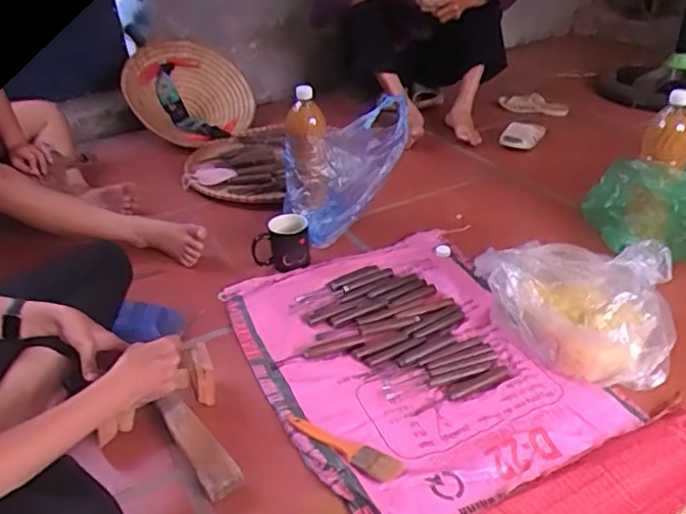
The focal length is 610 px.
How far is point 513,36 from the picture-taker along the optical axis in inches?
89.75

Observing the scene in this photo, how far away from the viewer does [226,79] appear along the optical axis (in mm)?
1538

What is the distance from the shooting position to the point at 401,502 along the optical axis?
0.764m

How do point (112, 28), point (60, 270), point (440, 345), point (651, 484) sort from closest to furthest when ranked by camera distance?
point (651, 484)
point (440, 345)
point (60, 270)
point (112, 28)

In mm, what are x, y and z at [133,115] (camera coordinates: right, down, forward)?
(-545, -367, 1590)

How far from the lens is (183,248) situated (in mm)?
1169

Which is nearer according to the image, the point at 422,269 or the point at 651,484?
the point at 651,484

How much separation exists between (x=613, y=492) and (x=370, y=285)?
1.730 feet

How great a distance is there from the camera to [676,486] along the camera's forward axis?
2.537 feet

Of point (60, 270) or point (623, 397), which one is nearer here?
point (623, 397)

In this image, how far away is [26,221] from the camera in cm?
115.7

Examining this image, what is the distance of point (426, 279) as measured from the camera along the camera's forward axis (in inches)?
44.98

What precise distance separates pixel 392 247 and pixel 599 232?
0.427m

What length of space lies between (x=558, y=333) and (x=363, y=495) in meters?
0.383

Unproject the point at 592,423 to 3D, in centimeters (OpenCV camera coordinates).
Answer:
(35.3, 23.6, 86.6)

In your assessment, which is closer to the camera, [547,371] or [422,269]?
[547,371]

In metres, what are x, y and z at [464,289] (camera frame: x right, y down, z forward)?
(0.224, 0.059, 1.124)

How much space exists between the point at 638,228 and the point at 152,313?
35.95 inches

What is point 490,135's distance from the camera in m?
1.736

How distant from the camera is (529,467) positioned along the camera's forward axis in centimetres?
80.7

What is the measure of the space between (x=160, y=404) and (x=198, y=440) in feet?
0.278

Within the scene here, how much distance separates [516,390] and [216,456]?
44.5 centimetres

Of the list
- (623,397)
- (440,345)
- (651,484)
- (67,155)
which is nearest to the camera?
(651,484)
